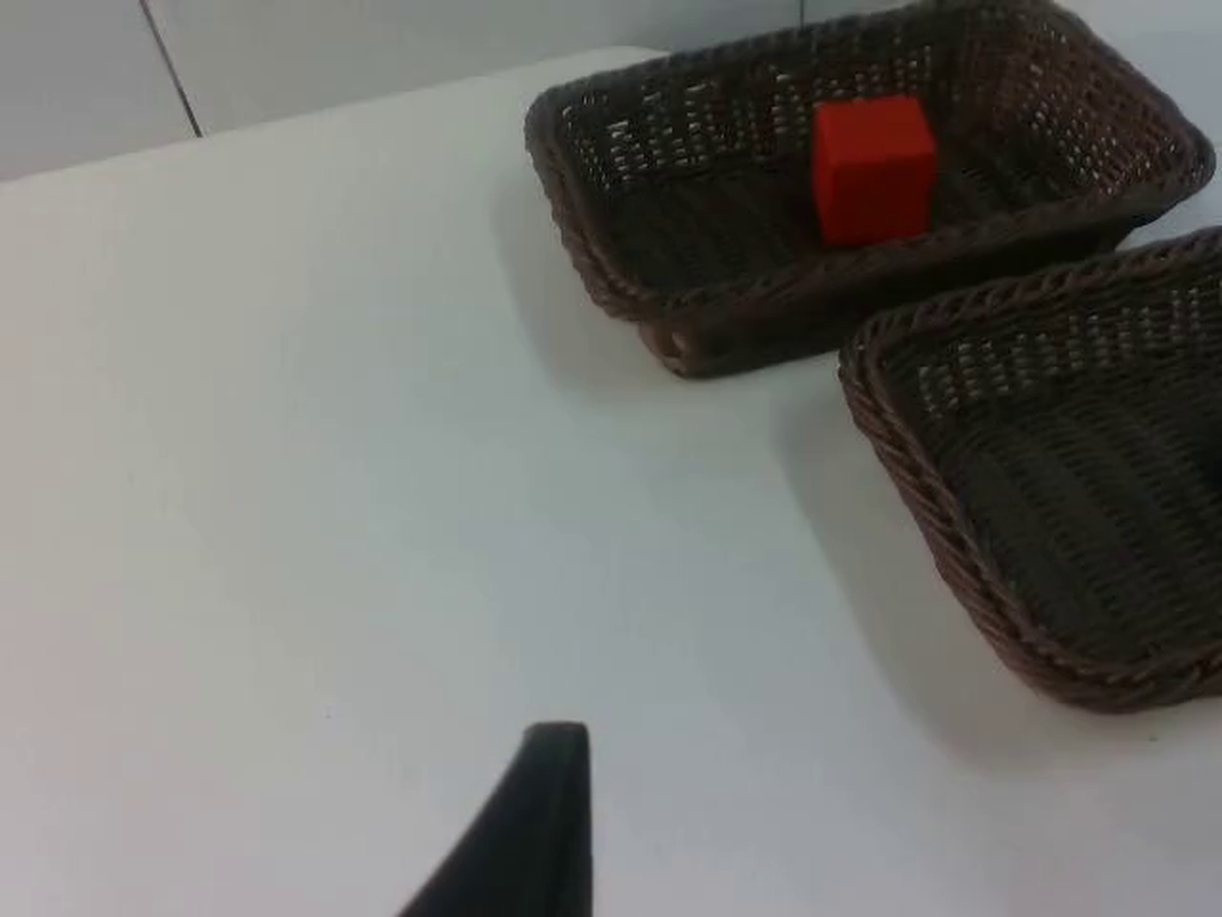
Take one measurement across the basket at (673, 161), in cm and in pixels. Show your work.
Actual span ≈ 29.6 cm
Edges: (567, 248), (1167, 98)
Span in pixels = √((1167 − 567)² + (248 − 98)²) = 618 px
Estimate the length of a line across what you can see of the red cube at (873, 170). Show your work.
Actual span ≈ 5.5 cm
Edges: (815, 177), (934, 164)
Span in pixels = √((934 − 815)² + (177 − 164)²) = 120 px
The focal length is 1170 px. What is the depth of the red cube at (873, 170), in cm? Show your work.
Depth = focal length × actual span ÷ span in pixels = 1170 × 5.5 ÷ 120 = 53.6 cm
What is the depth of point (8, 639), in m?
0.493
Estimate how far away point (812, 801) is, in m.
0.418
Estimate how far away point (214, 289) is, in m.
0.632
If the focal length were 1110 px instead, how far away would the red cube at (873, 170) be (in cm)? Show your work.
Depth = focal length × actual span ÷ span in pixels = 1110 × 5.5 ÷ 120 = 50.9 cm
